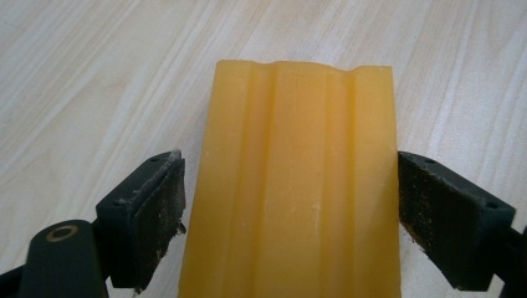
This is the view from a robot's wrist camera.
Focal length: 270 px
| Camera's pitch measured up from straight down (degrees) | 17 |
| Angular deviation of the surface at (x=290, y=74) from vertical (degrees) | 89 |
